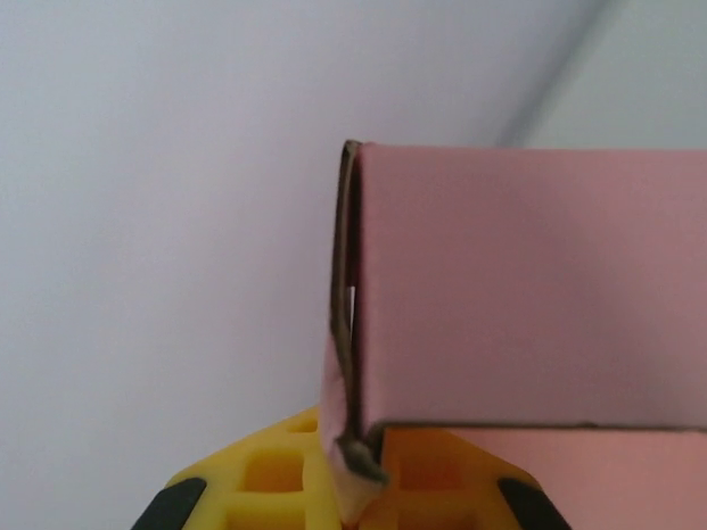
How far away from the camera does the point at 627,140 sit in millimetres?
364

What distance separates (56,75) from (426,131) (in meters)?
0.288

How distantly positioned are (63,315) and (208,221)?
0.122m

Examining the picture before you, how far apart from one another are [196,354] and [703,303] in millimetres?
398

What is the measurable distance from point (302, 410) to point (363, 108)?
34.4cm

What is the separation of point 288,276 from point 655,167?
0.363 meters

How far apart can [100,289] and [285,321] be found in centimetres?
16.8

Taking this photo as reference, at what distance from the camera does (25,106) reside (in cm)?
24.6

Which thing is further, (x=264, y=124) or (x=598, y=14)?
(x=598, y=14)

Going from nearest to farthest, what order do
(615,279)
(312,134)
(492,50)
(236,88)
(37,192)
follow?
(615,279)
(37,192)
(236,88)
(312,134)
(492,50)

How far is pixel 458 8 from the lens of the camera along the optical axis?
36.7 cm

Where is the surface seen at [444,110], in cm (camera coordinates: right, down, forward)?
(8.4, -14.3, 41.2)

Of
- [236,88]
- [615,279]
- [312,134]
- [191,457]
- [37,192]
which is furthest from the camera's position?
[191,457]

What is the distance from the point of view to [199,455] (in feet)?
1.523

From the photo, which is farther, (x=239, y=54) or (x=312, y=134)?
(x=312, y=134)

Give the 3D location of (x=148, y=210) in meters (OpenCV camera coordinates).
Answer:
(-0.145, -0.038, 0.312)

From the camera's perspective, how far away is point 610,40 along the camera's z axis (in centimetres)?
39.8

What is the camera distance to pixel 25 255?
283 millimetres

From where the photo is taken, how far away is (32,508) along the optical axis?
1.262ft

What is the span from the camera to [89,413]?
0.368 metres

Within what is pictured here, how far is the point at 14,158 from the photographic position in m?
0.255

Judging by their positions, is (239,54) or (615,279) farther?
(239,54)

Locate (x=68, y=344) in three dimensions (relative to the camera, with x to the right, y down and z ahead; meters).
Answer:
(-0.212, 0.059, 0.328)
